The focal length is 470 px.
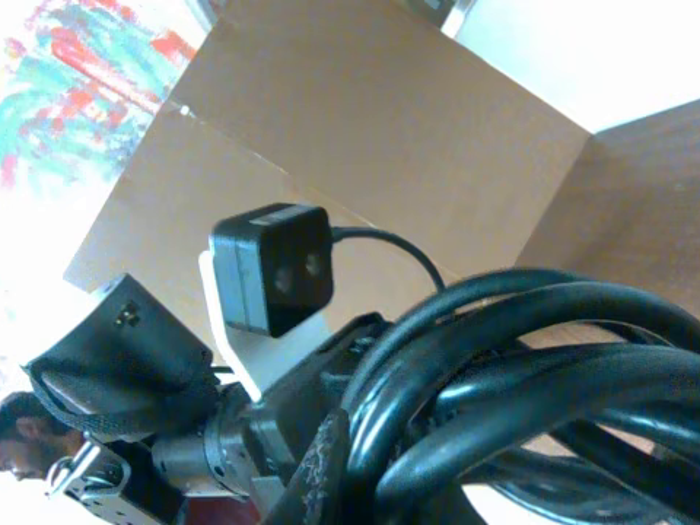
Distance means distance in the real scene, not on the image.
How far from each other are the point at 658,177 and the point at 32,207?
8.535 feet

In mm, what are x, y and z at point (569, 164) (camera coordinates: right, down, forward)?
(455, -204, 948)

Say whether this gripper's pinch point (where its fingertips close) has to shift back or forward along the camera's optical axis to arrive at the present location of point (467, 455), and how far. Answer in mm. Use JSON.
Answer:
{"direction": "back", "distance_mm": 28}

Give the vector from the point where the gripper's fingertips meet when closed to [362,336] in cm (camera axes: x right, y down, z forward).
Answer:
(-0.1, -0.2, 11.8)

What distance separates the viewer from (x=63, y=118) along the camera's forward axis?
7.658 feet

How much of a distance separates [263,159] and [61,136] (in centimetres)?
188.8

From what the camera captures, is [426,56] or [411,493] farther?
[426,56]

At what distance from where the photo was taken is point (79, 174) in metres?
2.355

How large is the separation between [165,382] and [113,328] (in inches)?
1.30

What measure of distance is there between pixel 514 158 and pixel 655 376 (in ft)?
3.121

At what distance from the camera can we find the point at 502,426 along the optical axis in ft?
0.220

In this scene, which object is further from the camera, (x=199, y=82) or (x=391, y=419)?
(x=199, y=82)

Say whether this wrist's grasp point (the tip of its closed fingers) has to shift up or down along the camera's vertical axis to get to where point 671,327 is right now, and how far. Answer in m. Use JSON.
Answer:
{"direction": "up", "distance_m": 0.022}

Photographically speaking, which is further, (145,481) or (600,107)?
(600,107)

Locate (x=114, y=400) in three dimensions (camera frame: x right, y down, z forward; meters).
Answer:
(-0.100, 0.059, 0.210)

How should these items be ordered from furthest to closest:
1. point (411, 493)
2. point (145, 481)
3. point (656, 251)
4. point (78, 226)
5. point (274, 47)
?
point (78, 226) → point (274, 47) → point (656, 251) → point (145, 481) → point (411, 493)

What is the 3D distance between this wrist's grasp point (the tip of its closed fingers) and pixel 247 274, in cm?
9.0

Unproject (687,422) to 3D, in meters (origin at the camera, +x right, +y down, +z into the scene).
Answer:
(0.054, 0.026, 0.072)

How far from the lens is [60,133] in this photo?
2339 mm

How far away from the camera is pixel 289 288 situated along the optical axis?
0.179 m

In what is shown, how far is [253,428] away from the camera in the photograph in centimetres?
16.4

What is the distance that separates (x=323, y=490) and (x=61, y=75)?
2.782 metres

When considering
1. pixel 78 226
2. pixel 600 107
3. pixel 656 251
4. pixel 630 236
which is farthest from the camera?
pixel 78 226

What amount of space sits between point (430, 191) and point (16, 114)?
2.278 meters

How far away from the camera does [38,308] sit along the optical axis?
239.0cm

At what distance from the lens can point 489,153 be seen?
94.4 centimetres

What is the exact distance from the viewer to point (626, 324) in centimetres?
8.5
